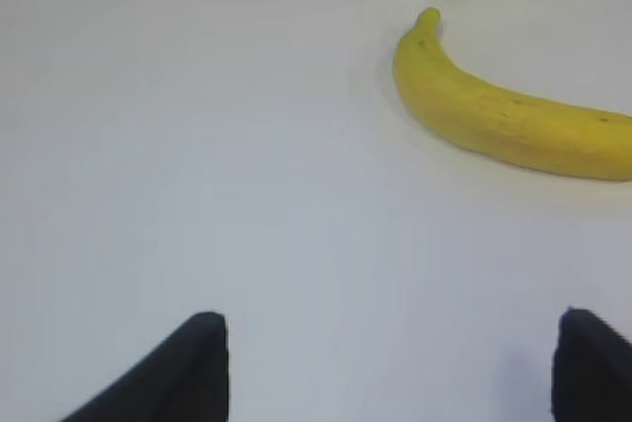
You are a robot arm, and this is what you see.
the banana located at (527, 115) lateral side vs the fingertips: right
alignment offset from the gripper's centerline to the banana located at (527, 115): right: 0.082 m, then down: 0.032 m
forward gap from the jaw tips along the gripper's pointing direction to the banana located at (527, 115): 0.276 m
